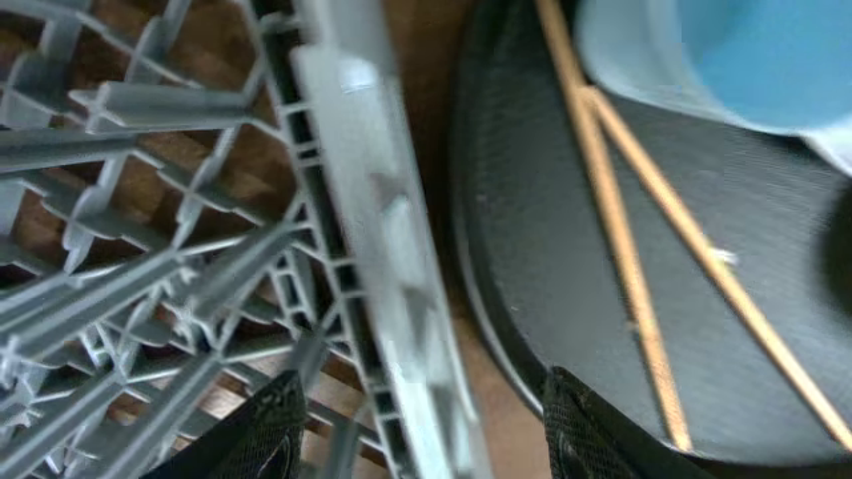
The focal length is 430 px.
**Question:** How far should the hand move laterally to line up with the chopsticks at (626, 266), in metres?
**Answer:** right by 0.09 metres

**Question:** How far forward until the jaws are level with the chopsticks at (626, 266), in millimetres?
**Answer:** about 107 millimetres

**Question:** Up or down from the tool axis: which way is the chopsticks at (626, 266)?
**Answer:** down

